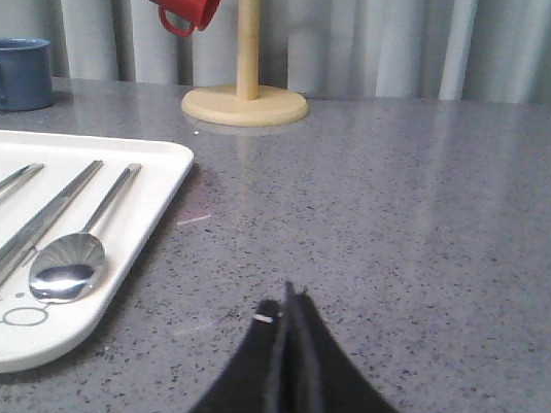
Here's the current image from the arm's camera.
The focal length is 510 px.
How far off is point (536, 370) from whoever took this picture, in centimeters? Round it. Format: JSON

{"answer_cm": 23}

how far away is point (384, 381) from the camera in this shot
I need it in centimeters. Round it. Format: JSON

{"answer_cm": 22}

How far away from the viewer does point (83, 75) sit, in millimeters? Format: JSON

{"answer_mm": 699}

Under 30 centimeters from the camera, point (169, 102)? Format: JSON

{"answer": false}

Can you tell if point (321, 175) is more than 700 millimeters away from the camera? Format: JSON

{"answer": false}

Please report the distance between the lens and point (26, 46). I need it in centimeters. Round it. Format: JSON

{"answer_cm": 57}

